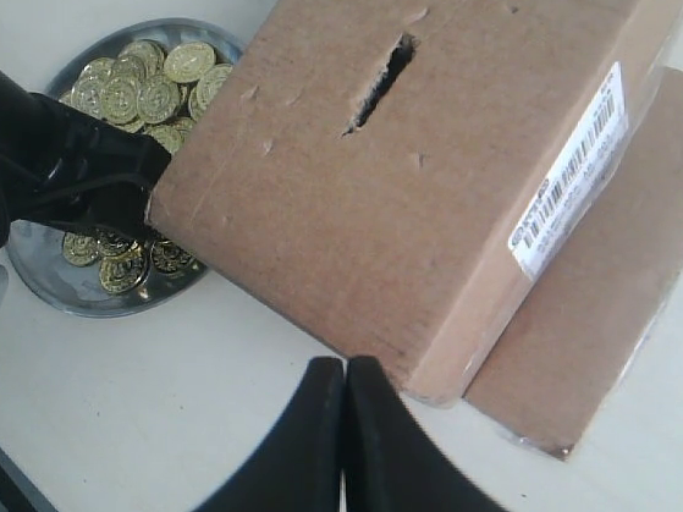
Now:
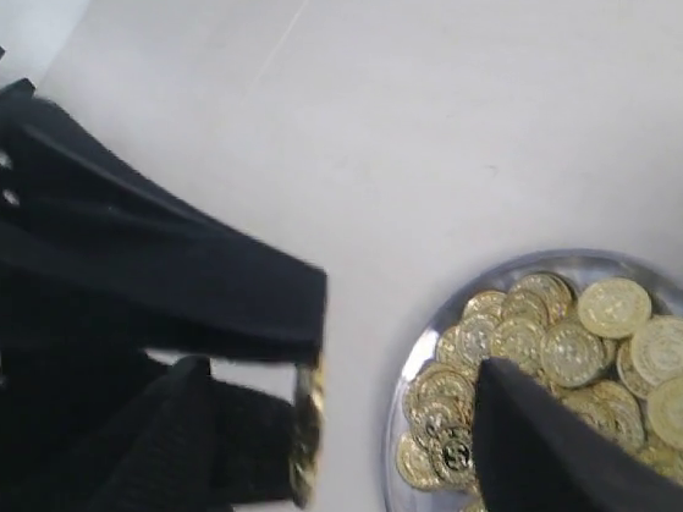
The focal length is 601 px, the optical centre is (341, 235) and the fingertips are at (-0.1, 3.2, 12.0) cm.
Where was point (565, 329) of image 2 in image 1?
[155, 81]
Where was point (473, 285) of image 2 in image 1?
[88, 53]
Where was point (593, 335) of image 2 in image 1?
[173, 83]
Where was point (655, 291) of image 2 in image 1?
[218, 48]
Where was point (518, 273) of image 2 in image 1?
[126, 40]
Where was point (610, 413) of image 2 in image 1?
[180, 137]
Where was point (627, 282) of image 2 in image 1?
[201, 44]
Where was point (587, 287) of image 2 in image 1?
[173, 49]
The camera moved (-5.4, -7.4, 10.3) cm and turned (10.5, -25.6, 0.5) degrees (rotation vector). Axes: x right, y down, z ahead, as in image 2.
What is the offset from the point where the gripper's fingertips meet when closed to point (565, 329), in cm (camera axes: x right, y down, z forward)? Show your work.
Match in image 1: (155, 81)
Lens distortion: small
Without the rotation = (155, 81) rotated by (-10.5, 25.6, -0.5) degrees = (431, 200)
Disparity in x = 431 − 565 = -134 px
Pixels from centre = 431 − 341 = 90 px
Depth = (focal length × move right − pixels from centre × move ahead) / disparity = (601 × (-5.4) − 90 × 10.3) / (-134) = (-3245.4 − 927) / (-134) = -4172.4 / (-134) = 31.1 cm
Right of the camera = (x − centre x) × depth / focal length = (565 − 341) × 31.1 / 601 = 11.6 cm
Down from the camera = (y − centre y) × depth / focal length = (329 − 235) × 31.1 / 601 = 4.9 cm
Offset = (right, down, depth) − fingertips = (11.6, 4.9, 31.1) − (-0.1, 3.2, 12.0) = (11.7, 1.7, 19.1) cm
Would closing now pinch that exact spot? no
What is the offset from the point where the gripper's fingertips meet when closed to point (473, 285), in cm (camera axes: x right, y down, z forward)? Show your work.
Match in image 1: (88, 53)
Lens distortion: small
Without the rotation = (88, 53) rotated by (-10.5, 25.6, -0.5) degrees = (373, 180)
Disparity in y = 180 − 285 = -105 px
Pixels from centre = 180 − 235 = -55 px
Depth = (focal length × move down − pixels from centre × move ahead) / disparity = (601 × (-7.4) − (-55) × 10.3) / (-105) = (-4447.4 − (-566.5)) / (-105) = -3880.9 / (-105) = 37.0 cm
Right of the camera = (x − centre x) × depth / focal length = (473 − 341) × 37.0 / 601 = 8.1 cm
Down from the camera = (y − centre y) × depth / focal length = (285 − 235) × 37.0 / 601 = 3.1 cm
Offset = (right, down, depth) − fingertips = (8.1, 3.1, 37.0) − (-0.1, 3.2, 12.0) = (8.2, -0.1, 25.0) cm
Would closing now pinch that exact spot? no
